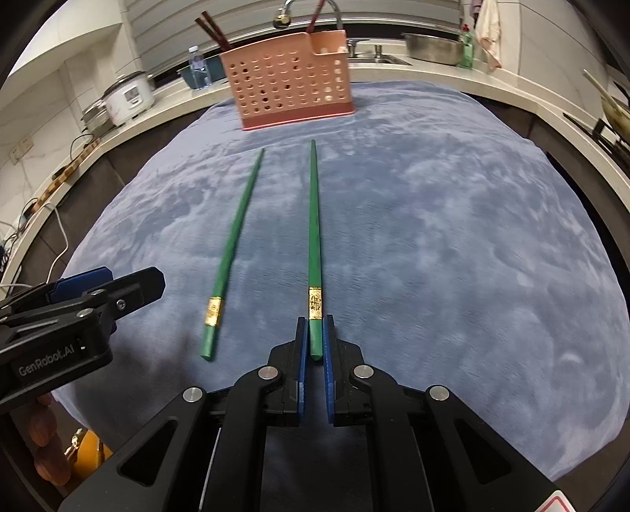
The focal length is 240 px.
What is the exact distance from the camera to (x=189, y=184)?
0.824 feet

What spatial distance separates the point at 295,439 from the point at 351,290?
8.8cm

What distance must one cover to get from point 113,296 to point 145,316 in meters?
0.09

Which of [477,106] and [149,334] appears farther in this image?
[477,106]

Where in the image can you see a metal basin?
[433,47]

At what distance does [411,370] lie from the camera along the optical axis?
10.8 cm

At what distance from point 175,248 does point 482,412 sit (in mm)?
246

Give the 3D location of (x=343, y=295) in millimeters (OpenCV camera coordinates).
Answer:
(16, 18, 140)

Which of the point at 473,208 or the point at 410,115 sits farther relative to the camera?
the point at 410,115

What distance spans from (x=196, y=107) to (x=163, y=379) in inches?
27.84

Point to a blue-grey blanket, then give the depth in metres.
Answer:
(452,236), 0.151 metres

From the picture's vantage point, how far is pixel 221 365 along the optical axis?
0.405ft

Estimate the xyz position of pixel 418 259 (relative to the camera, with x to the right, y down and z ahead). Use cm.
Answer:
(6.5, -0.3, 14.5)

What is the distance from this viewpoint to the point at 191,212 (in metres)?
0.21

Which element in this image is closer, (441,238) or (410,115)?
(441,238)

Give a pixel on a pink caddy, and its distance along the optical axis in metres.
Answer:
[289,80], 0.275 metres

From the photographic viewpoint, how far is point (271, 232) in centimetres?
18.0

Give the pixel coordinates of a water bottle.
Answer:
(198, 66)

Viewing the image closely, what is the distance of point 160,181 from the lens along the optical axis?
10.99 inches

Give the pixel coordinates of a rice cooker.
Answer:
[128,94]

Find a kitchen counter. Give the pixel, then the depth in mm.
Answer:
(414, 75), 421 mm

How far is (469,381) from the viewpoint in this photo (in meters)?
0.10

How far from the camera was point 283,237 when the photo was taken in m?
0.17
